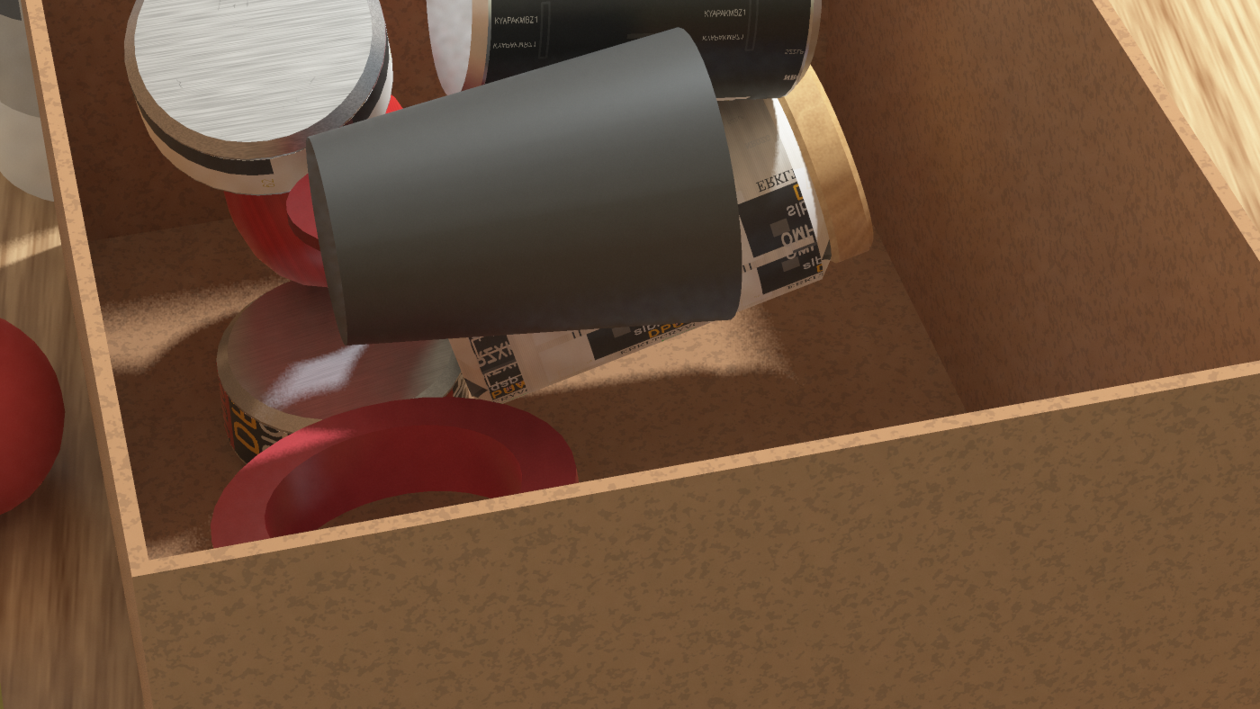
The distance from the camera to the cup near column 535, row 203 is 0.838 m.
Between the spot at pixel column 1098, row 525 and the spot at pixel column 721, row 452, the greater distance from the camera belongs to the spot at pixel column 721, row 452.
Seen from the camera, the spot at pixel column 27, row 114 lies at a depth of 1.129 m.
